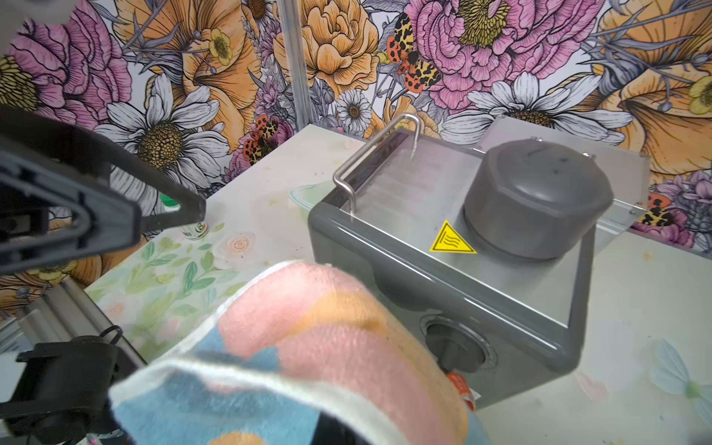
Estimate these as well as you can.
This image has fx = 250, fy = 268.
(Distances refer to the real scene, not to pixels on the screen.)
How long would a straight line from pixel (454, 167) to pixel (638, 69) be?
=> Approx. 47.4 cm
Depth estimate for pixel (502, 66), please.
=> Approx. 51.9 cm
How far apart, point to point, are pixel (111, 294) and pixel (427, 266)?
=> Approx. 58.4 cm
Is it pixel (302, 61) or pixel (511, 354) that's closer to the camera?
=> Pixel (511, 354)
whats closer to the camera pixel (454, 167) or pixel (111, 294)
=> Pixel (454, 167)
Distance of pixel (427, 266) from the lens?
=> Approx. 17.8 cm
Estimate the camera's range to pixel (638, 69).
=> Approx. 42.5 cm
